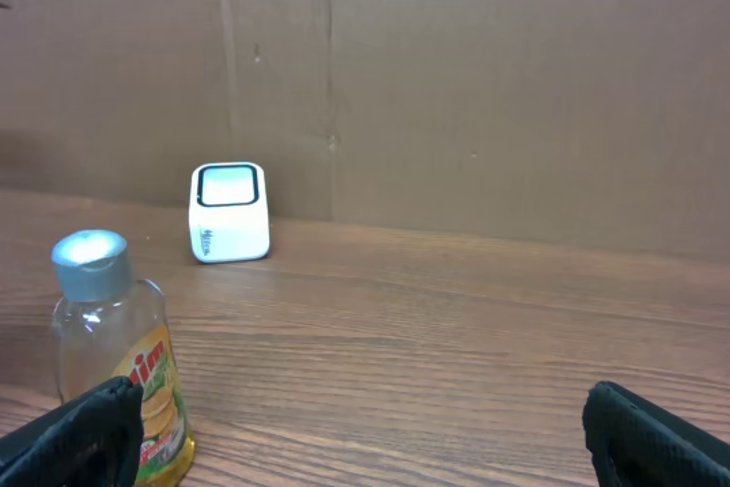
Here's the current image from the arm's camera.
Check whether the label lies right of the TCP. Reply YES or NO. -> NO
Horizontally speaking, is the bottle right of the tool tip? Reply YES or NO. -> NO
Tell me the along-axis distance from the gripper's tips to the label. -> approximately 10.9 centimeters
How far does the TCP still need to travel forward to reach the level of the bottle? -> approximately 10.4 centimeters
